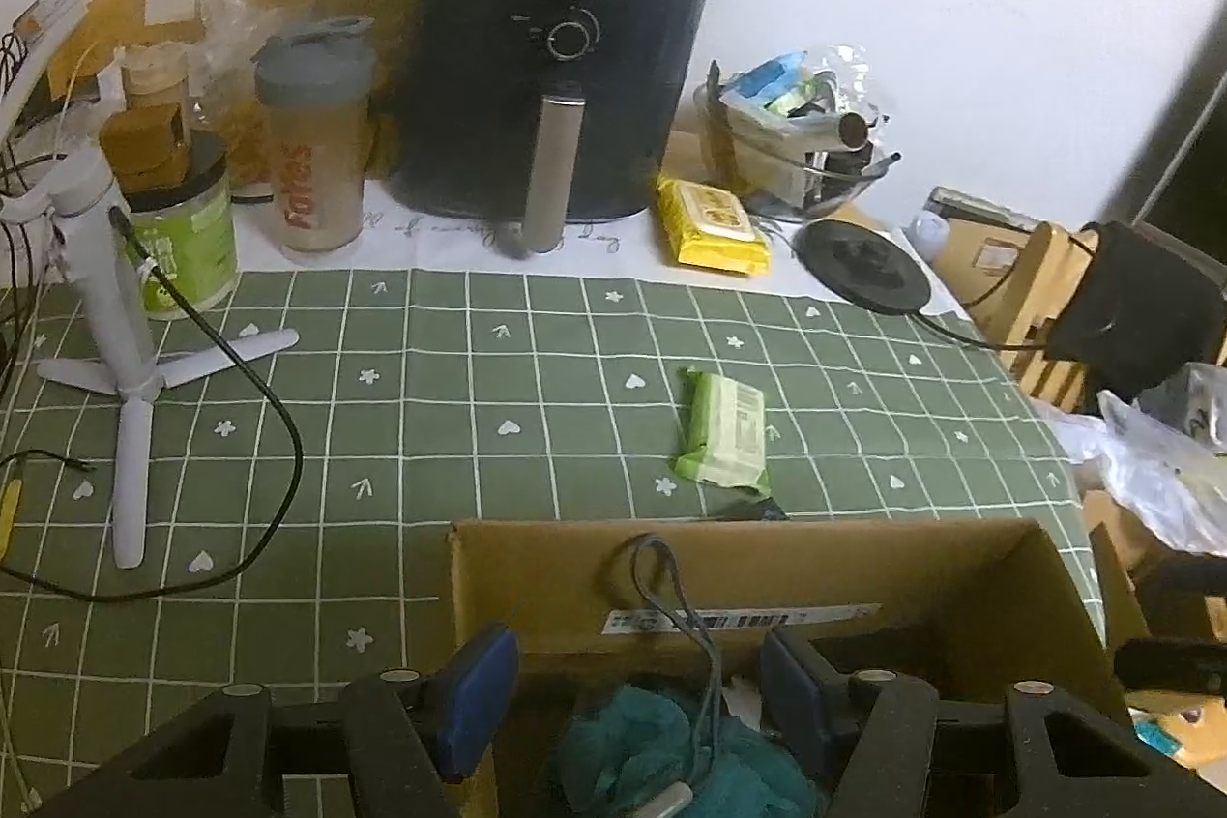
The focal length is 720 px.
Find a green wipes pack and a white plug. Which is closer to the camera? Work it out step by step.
Green wipes pack: pixel (725, 432), depth ~ 48.8 cm
White plug: pixel (662, 809), depth ~ 23.0 cm
Depths: 23.0 < 48.8
Answer: white plug
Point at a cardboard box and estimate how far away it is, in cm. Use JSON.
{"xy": [841, 568], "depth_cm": 28.7}
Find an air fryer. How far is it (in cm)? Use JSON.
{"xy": [561, 65], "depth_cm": 48.7}
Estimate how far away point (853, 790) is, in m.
0.069
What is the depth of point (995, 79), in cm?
88.3
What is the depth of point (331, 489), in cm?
40.9
